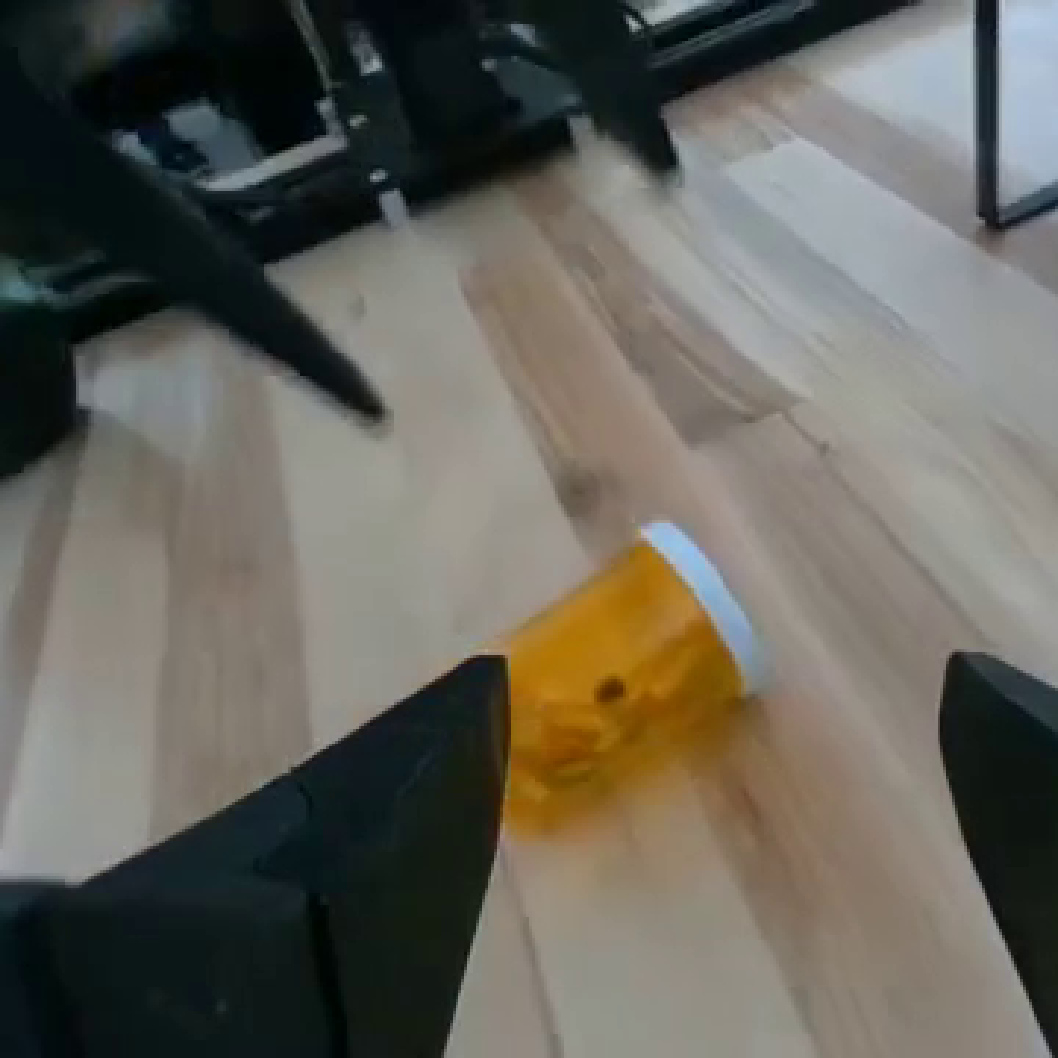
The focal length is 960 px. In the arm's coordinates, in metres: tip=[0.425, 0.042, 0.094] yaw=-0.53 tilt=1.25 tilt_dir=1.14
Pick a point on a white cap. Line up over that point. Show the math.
White cap: pixel (665, 533)
Spot straight below the gripper: (866, 1041)
Gap right in the picture ≈ -0.024 m
Gap up in the picture ≈ 0.104 m
Picture right, in the arm's axes = (cos(yaw), sin(yaw)) = (cos(-0.53), sin(-0.53)) = (0.863, -0.506)
Picture up, in the arm's axes = (-sin(yaw), cos(yaw)) = (0.506, 0.863)
Move = gap right × picture right + gap up × picture up = -0.024 × (0.863, -0.506) + 0.104 × (0.506, 0.863) = (0.032, 0.102) m
Goal = tip + move = (0.425, 0.042) + (0.032, 0.102) = (0.457, 0.144) m
Distance to move = √(0.032² + 0.102²) = 0.107 m
Lined up before the move (within 0.02 m)? 0.107 ≥ 0.02, so no
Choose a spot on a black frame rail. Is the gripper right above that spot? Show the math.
Black frame rail: pixel (1003, 216)
Spot straight below the gripper: (866, 1041)
Gap right in the picture ≈ 0.102 m
Gap up in the picture ≈ 0.271 m
Picture right, in the arm's axes = (cos(yaw), sin(yaw)) = (cos(-0.53), sin(-0.53)) = (0.863, -0.506)
Picture up, in the arm's axes = (-sin(yaw), cos(yaw)) = (0.506, 0.863)
Move = gap right × picture right + gap up × picture up = 0.102 × (0.863, -0.506) + 0.271 × (0.506, 0.863) = (0.225, 0.182) m
Goal = tip + move = (0.425, 0.042) + (0.225, 0.182) = (0.650, 0.224) m
Distance to move = √(0.225² + 0.182²) = 0.289 m
Lined up (within 0.02 m)? 0.289 ≥ 0.02, so no
